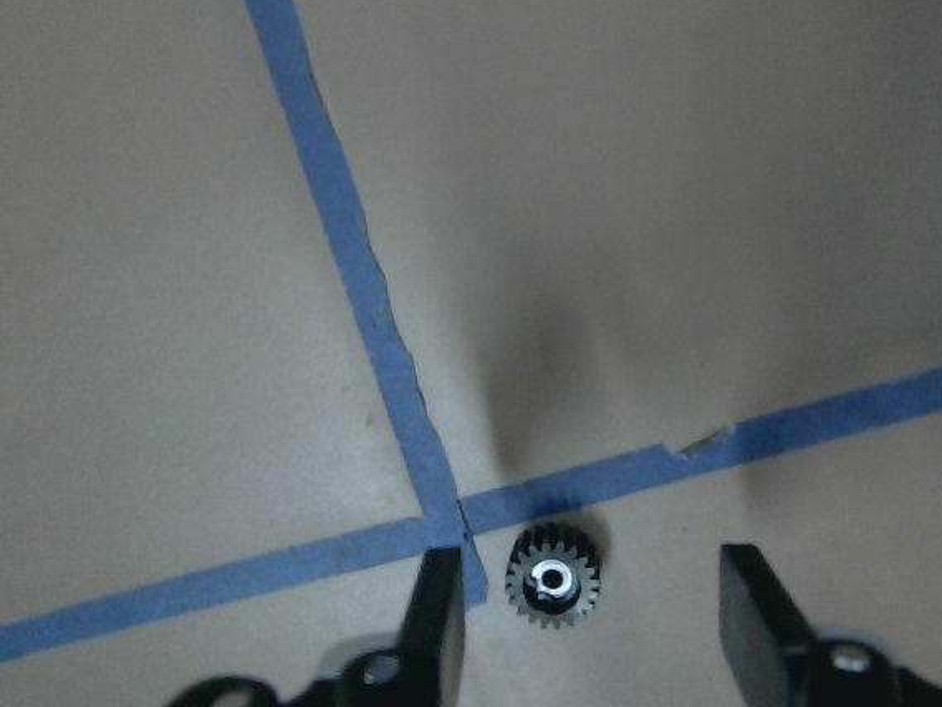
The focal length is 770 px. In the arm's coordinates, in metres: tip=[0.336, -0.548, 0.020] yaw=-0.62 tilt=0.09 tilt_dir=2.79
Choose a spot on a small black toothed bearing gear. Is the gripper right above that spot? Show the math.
Small black toothed bearing gear: pixel (553, 565)
Going straight down, the gripper lands at: (592, 556)
Gap right in the picture ≈ -0.008 m
Gap up in the picture ≈ -0.002 m
Picture right, in the arm's axes = (cos(yaw), sin(yaw)) = (cos(-0.62), sin(-0.62)) = (0.814, -0.581)
Picture up, in the arm's axes = (-sin(yaw), cos(yaw)) = (0.581, 0.814)
Move = gap right × picture right + gap up × picture up = -0.008 × (0.814, -0.581) + (-0.002) × (0.581, 0.814) = (-0.008, 0.003) m
New position = tip + move = (0.336, -0.548) + (-0.008, 0.003) = (0.328, -0.545) m
Distance to move = √((-0.008)² + 0.003²) = 0.009 m
Lined up (within 0.02 m)? 0.009 < 0.02, so yes
